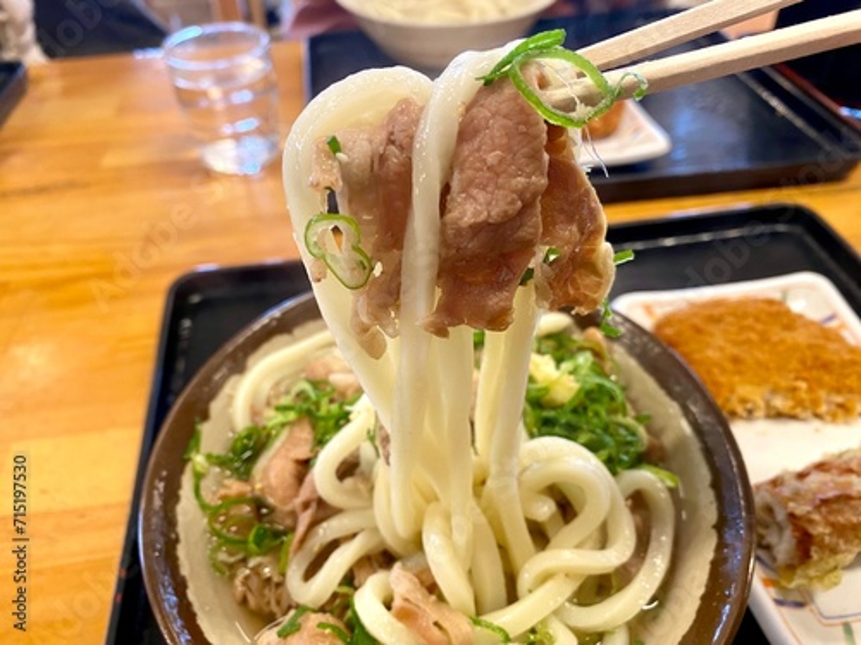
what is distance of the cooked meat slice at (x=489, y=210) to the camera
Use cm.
Roughly 23 cm.

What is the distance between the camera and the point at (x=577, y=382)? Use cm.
37 cm.

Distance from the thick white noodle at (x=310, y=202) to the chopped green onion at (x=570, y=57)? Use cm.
Approximately 7 cm.

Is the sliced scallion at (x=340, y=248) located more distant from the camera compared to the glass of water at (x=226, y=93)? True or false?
false

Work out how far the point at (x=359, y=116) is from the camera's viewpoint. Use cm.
Around 25 cm.

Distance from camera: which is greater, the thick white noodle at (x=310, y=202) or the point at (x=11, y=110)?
My answer is the point at (x=11, y=110).

